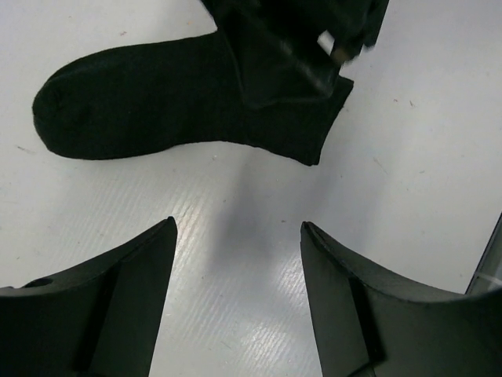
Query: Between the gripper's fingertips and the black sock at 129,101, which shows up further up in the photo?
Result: In the photo, the black sock at 129,101 appears further up.
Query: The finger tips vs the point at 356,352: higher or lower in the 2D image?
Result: In the 2D image, the finger tips appear higher than the point at 356,352.
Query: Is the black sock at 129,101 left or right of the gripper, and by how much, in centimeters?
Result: 9.5 cm to the left, roughly.
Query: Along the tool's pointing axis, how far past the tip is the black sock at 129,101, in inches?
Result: Looks like 5.3 in.
